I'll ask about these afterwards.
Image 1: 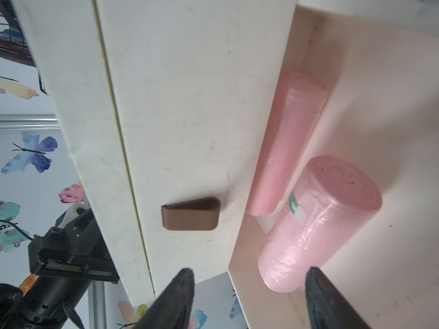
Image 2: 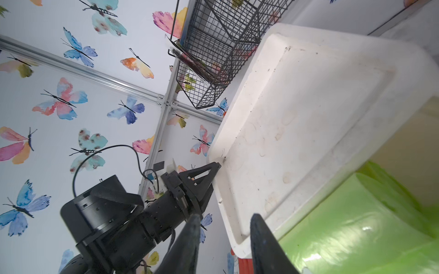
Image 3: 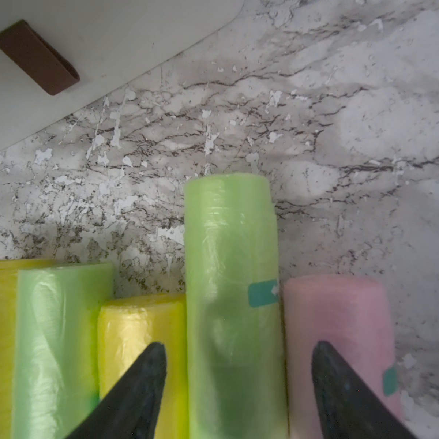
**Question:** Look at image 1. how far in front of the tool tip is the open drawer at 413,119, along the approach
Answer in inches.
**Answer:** 1.8 inches

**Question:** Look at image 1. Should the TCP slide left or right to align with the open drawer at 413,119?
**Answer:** right

